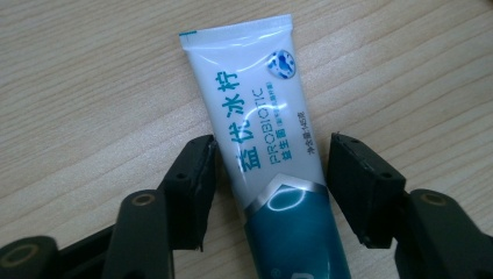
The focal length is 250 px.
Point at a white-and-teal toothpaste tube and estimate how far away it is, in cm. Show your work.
Location: (242, 57)
Opposite edges: (225, 164), (315, 144)
Apparent span = √((315 − 225)² + (164 − 144)²) = 92 px
Actual span ≈ 3.5 cm
Depth = focal length × actual span / apparent span = 250 × 3.5 / 92 = 9.5 cm
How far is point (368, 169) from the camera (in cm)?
7.0
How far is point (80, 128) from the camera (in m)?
0.111
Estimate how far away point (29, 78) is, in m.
0.112
